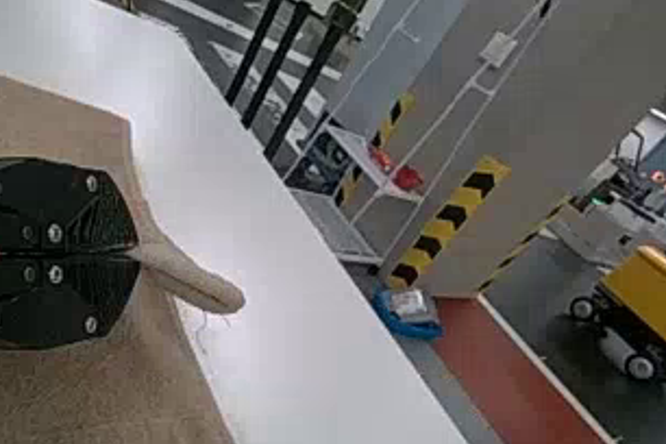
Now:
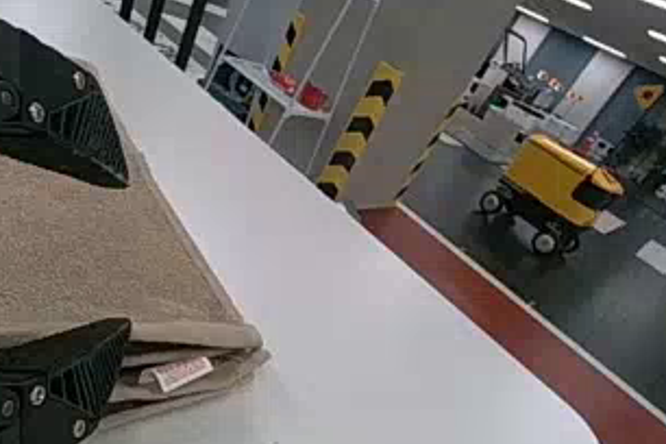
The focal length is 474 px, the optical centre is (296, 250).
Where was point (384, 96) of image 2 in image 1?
[483, 188]
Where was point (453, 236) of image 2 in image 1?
[534, 339]
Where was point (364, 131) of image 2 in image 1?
[455, 220]
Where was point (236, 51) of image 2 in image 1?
[340, 120]
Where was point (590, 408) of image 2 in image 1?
out of view
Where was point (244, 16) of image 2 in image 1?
[354, 90]
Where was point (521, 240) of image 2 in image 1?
[612, 356]
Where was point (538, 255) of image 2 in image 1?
[631, 379]
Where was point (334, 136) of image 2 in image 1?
[423, 219]
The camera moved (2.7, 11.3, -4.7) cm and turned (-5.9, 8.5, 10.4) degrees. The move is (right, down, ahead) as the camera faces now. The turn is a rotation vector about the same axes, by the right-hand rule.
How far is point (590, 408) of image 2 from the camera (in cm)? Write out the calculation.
In image 1: out of view, so can't triangulate
Depth by eye ≈ 214.9 cm
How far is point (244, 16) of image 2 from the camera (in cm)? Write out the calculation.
In image 1: (354, 90)
Lens distortion: small
Corrected for the turn = (354, 90) rotated by (5.9, -8.5, -10.4) degrees = (249, 32)
Shift in y = 32 − 16 = 16 px
Pixels from centre = 32 − 250 = -218 px
Depth = (focal length × move down − pixels from centre × move ahead) / shift = (474 × 11.3 − (-218) × (-4.7)) / 16 = (5356.2 − 1024.6) / 16 = 4331.6 / 16 = 270.7 cm
